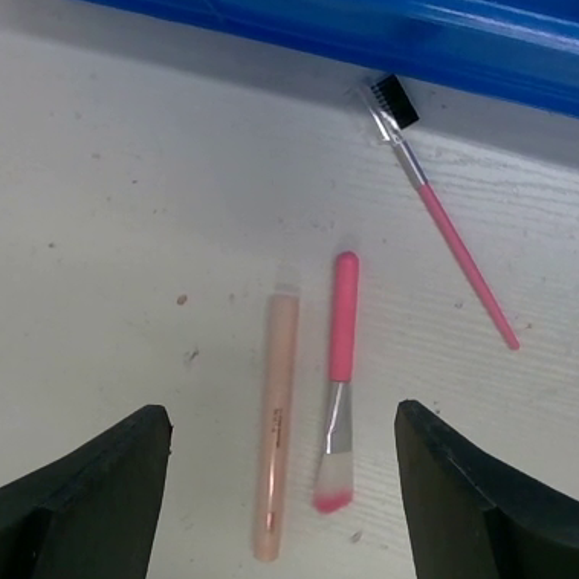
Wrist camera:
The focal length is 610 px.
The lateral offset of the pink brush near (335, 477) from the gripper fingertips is 21 mm right.
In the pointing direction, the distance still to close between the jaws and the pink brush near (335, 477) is 54 mm.
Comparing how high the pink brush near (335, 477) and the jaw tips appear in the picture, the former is lower.
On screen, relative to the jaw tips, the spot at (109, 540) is lower.
